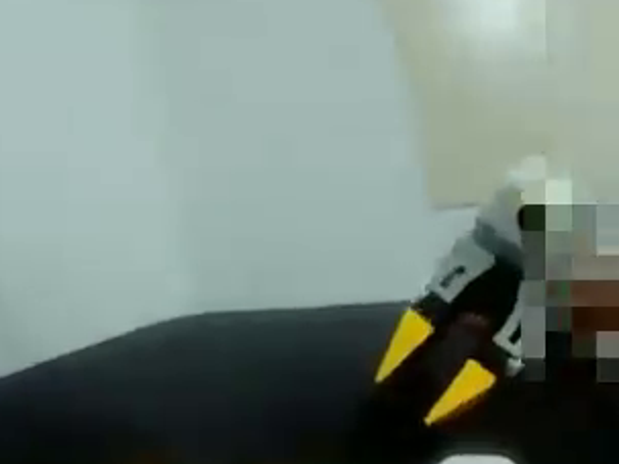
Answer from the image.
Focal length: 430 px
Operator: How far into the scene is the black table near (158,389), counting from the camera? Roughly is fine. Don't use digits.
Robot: Three hundred eighty-three millimetres
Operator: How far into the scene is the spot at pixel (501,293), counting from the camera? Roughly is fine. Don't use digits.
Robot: Two hundred seventy-eight millimetres
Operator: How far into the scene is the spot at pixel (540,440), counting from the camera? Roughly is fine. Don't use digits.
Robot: Two hundred five millimetres
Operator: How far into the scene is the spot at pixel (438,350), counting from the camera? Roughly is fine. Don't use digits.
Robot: Two hundred fifty-one millimetres
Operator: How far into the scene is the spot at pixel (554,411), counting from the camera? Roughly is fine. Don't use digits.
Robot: Two hundred thirty-six millimetres
